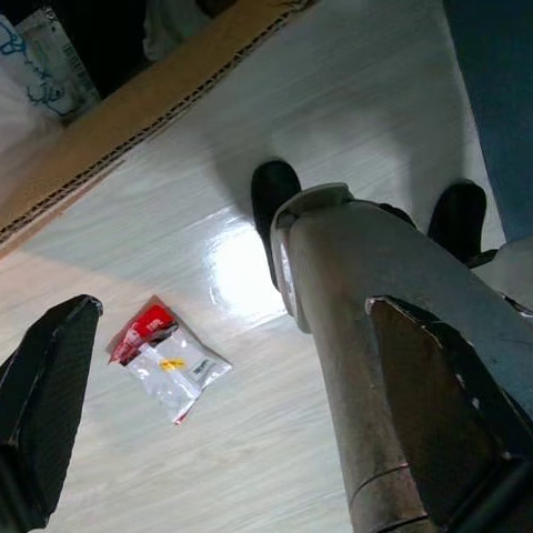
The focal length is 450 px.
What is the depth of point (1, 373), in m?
0.08
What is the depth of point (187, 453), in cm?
74.2
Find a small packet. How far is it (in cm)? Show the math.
Location: (158, 350)
Endpoints: (129, 326), (201, 392)
Size in pixels = sqrt((201 - 129)**2 + (392 - 326)**2) = 98 px
Physical size ~ 15.1 cm
Depth = focal length * physical size / size in pixels = 450 * 15.1 / 98 = 69.3 cm
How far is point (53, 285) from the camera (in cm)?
63.5
